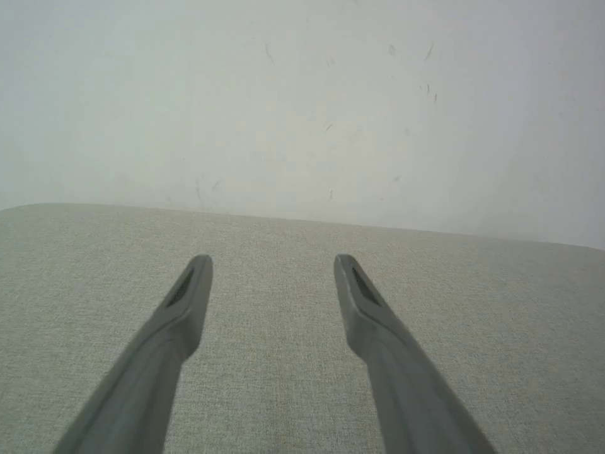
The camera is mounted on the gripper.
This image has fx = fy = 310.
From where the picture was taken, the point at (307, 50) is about 21 in away.
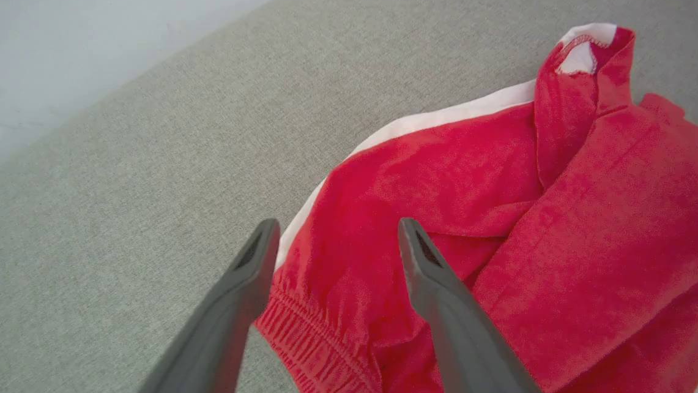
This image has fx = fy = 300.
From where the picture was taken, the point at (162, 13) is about 15 in away.
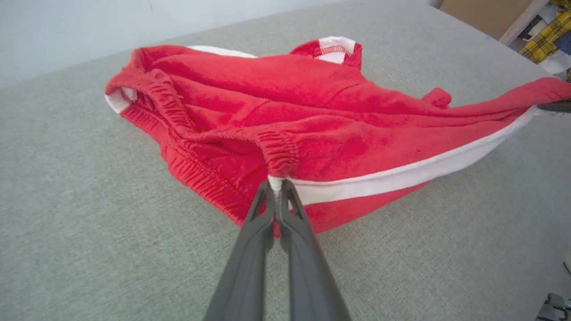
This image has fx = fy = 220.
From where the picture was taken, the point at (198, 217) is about 6 in away.
